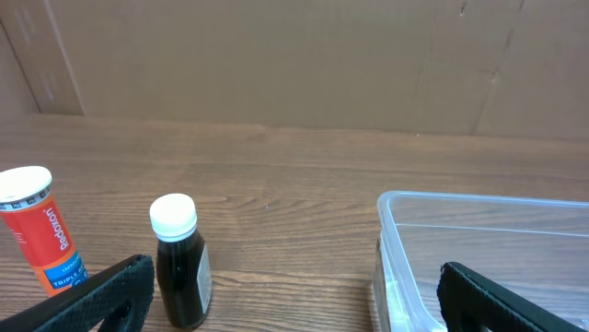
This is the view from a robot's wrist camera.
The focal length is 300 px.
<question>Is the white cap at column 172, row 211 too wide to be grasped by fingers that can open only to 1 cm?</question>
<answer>yes</answer>
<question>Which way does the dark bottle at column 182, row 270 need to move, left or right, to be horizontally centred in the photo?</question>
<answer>right</answer>
